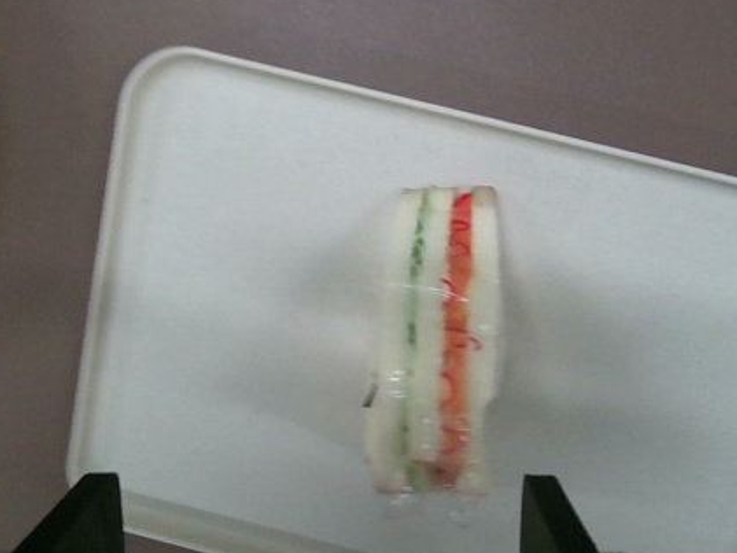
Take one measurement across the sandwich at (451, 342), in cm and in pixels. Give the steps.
Physical span ≈ 5.4 cm
Opposite edges: (378, 332), (503, 350)
Span in pixels = √((503 − 378)² + (350 − 332)²) = 126 px
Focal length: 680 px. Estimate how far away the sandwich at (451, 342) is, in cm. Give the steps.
Depth = focal length × physical span ÷ span in pixels = 680 × 5.4 ÷ 126 = 29.1 cm
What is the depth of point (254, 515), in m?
0.382
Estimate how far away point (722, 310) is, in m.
0.337
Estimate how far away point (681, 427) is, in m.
0.350
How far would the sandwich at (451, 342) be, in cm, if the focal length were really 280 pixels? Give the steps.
Depth = focal length × physical span ÷ span in pixels = 280 × 5.4 ÷ 126 = 12.0 cm
